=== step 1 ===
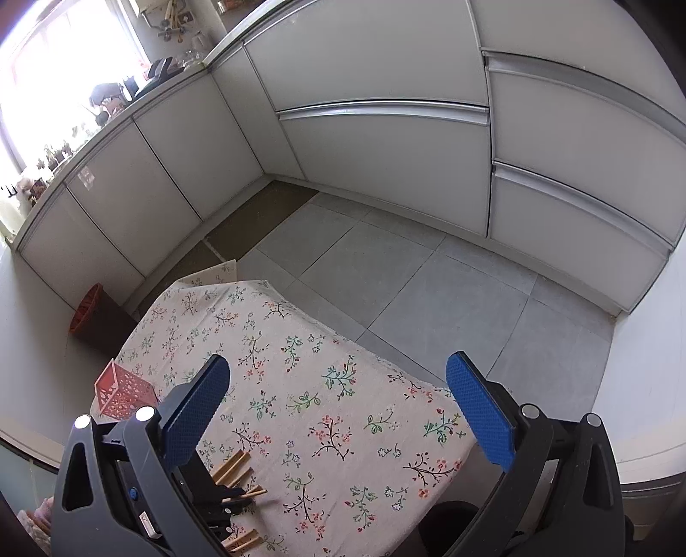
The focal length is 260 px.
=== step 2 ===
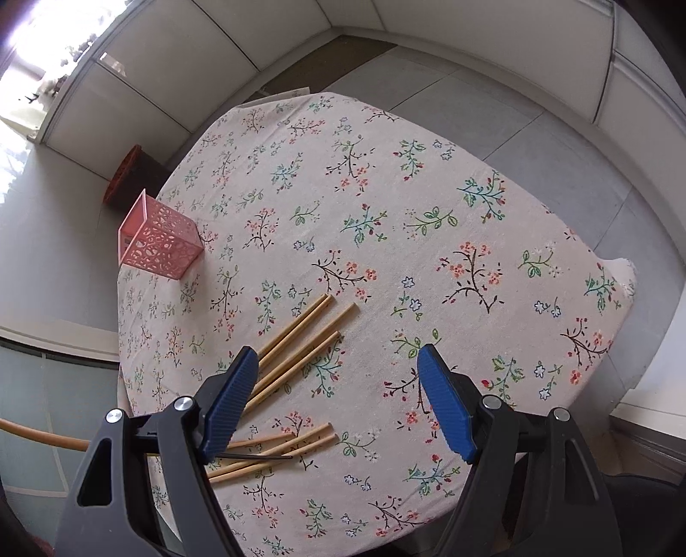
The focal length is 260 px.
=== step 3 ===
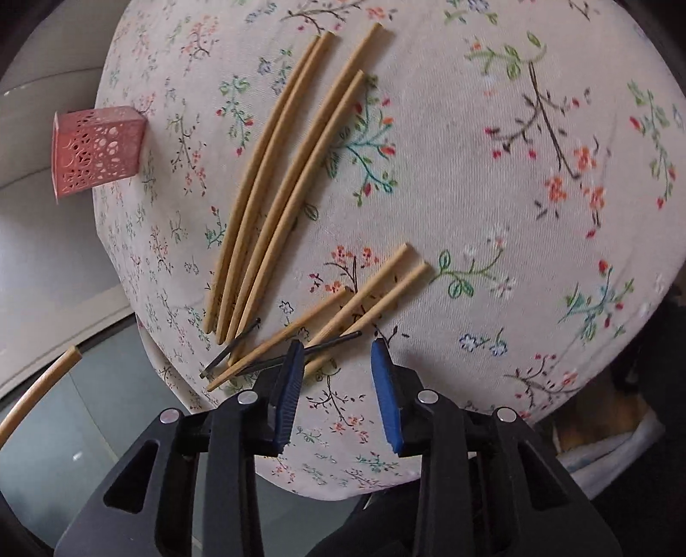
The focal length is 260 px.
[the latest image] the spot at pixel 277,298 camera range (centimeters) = 16.1
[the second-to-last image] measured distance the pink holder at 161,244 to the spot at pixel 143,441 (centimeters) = 28.9
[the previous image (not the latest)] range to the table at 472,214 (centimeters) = 19.3
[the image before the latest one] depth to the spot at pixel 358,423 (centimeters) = 18.8
